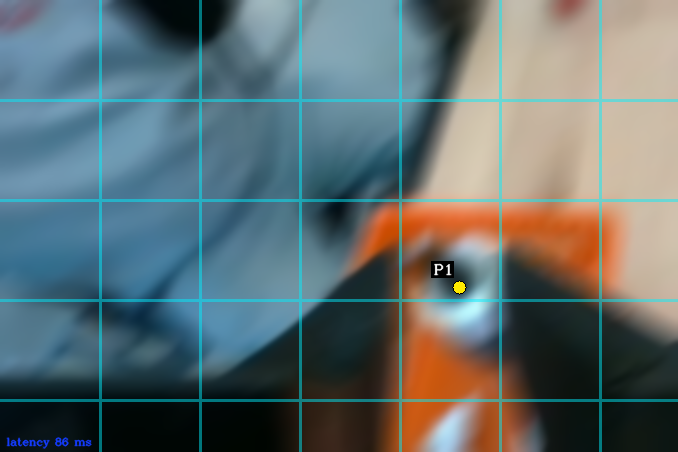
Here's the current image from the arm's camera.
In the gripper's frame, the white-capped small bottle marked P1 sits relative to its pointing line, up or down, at 1 inch down.
